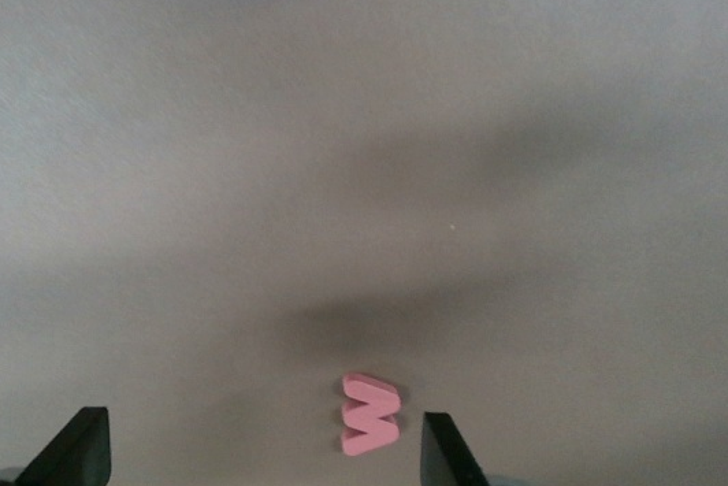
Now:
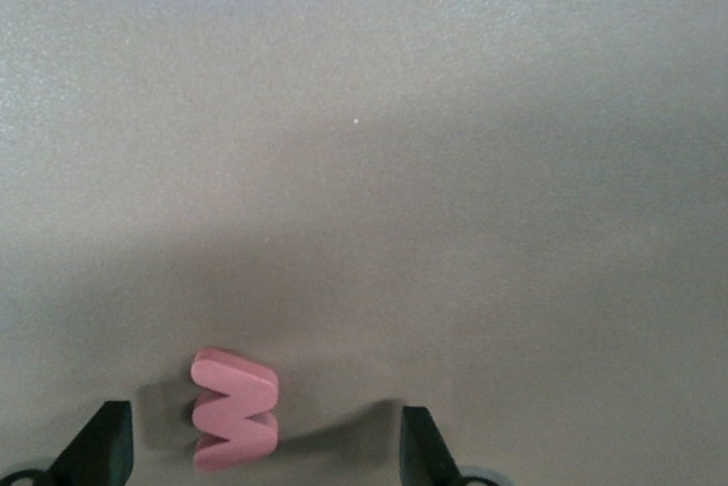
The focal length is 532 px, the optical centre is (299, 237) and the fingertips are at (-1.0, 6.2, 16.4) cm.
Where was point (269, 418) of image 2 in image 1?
[395, 418]
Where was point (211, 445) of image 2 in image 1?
[354, 436]
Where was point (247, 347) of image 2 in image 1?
[378, 371]
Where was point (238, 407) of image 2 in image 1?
[374, 411]
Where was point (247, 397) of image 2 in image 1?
[380, 405]
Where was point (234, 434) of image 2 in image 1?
[371, 429]
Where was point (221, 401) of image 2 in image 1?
[363, 407]
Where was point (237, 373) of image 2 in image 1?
[374, 389]
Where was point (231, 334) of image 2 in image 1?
[369, 363]
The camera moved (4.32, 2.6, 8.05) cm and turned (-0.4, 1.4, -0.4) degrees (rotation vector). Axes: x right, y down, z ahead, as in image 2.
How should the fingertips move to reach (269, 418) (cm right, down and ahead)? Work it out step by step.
Match in image 1: (395, 418)
Lens distortion: small
With the camera's turn undone = (395, 418) rotated by (0.4, -1.4, 0.4) degrees = (380, 414)
Disparity in x = 380 - 269 = 111 px
Pixels from centre = 380 - 299 = 81 px
Depth = (focal length * move right - pixels from centre * move ahead) / disparity = (532 * 4.32 - 81 * 8.05) / 111 = (2298.24 - 652.05) / 111 = 1646.19 / 111 = 14.8 cm
Right of the camera = (x - centre x) * depth / focal length = (269 - 299) * 14.8 / 532 = -0.8 cm
Down from the camera = (y - centre y) * depth / focal length = (418 - 237) * 14.8 / 532 = 5.0 cm
From the fingertips = (right, down, depth) - fingertips = (-0.8, 5.0, 14.8) - (-1.0, 6.2, 16.4) = (0.2, -1.2, -1.6) cm
Between the fingers? maybe
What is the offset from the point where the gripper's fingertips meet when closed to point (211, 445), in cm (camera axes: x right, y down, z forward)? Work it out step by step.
Match in image 1: (354, 436)
Lens distortion: small
With the camera's turn undone = (354, 436) rotated by (0.4, -1.4, 0.4) degrees = (339, 432)
Disparity in x = 339 - 211 = 128 px
Pixels from centre = 339 - 299 = 40 px
Depth = (focal length * move right - pixels from centre * move ahead) / disparity = (532 * 4.32 - 40 * 8.05) / 128 = (2298.24 - 322) / 128 = 1976.24 / 128 = 15.4 cm
Right of the camera = (x - centre x) * depth / focal length = (211 - 299) * 15.4 / 532 = -2.5 cm
Down from the camera = (y - centre y) * depth / focal length = (445 - 237) * 15.4 / 532 = 6.0 cm
From the fingertips = (right, down, depth) - fingertips = (-2.5, 6.0, 15.4) - (-1.0, 6.2, 16.4) = (-1.5, -0.2, -1.0) cm
Between the fingers? yes
